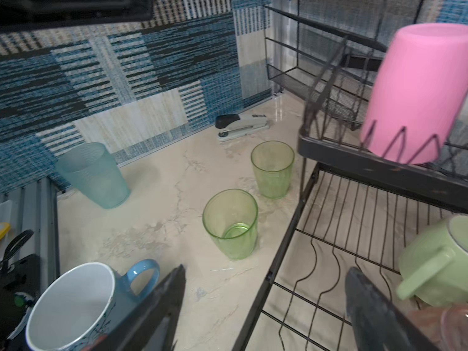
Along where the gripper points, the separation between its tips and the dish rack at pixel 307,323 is 0.10 meters.
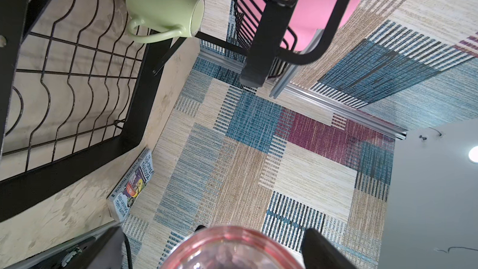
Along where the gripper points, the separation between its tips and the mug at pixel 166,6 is 0.27 meters.
